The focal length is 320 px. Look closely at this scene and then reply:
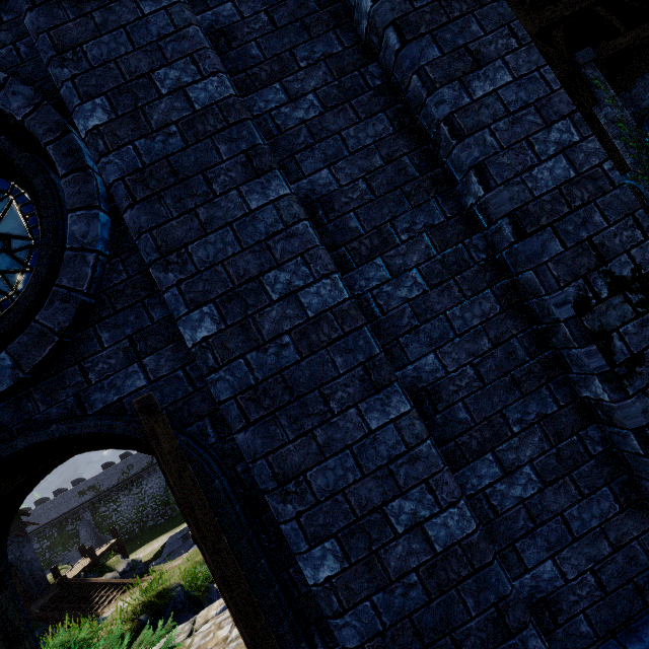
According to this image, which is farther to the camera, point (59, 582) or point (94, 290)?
point (59, 582)

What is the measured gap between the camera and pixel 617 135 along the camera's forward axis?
35.0 feet

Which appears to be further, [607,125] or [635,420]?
[607,125]

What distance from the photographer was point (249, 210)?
1.97 m

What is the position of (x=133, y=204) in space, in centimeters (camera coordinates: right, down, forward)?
(-115, -73, 196)

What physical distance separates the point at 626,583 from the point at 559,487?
71 centimetres

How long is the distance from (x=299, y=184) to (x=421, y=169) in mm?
885

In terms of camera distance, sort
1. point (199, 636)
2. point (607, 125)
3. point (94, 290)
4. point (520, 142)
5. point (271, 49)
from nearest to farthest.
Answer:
point (520, 142) → point (94, 290) → point (271, 49) → point (199, 636) → point (607, 125)

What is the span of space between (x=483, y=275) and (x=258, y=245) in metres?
1.55

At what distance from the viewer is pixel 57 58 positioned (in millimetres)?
2045

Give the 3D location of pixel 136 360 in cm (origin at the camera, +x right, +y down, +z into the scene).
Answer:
(-130, 25, 224)

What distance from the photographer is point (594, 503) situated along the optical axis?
213 centimetres

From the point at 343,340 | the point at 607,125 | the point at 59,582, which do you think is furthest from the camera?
the point at 59,582

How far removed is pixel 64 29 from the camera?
2066mm

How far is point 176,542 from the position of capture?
66.2 metres

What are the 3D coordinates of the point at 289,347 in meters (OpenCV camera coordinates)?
(-0.20, 0.13, 1.89)

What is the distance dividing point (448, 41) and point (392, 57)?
0.36m

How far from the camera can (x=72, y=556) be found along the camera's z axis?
149 ft

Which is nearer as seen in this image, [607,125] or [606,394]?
[606,394]

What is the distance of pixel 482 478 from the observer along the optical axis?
2127mm

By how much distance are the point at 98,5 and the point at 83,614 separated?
29.9 metres

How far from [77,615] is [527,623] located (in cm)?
2917

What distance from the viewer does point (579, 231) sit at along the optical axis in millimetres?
2020
